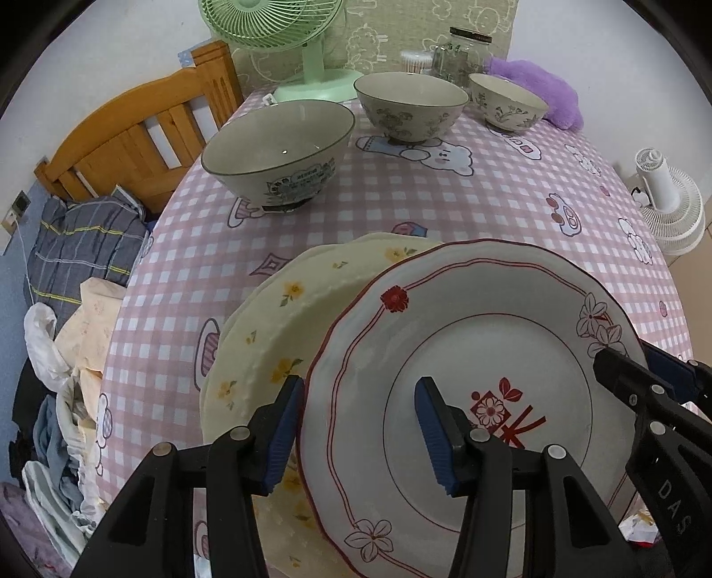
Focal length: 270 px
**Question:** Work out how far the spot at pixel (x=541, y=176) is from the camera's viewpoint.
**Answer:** 25.8 cm.

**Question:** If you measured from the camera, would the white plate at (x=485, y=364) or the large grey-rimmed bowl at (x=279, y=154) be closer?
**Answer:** The white plate.

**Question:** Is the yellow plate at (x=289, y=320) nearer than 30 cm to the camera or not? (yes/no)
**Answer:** Yes.

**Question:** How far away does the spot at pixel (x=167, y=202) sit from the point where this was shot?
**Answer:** 67.6 cm.

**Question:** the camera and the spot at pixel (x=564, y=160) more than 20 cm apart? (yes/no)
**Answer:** Yes.

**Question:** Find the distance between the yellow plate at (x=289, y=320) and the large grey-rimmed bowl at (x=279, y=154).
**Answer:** 17.4 cm.

